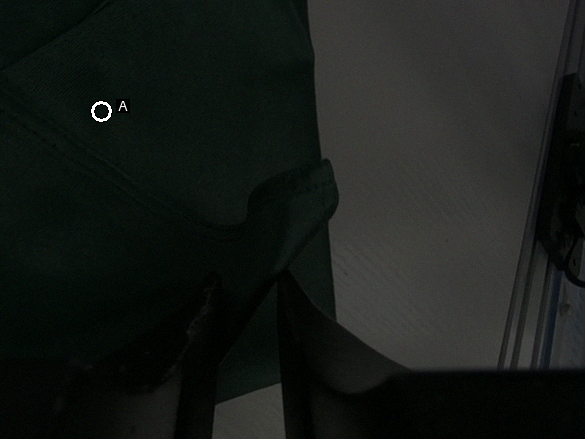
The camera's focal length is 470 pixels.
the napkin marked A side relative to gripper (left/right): left
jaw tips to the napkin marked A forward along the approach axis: 39 mm
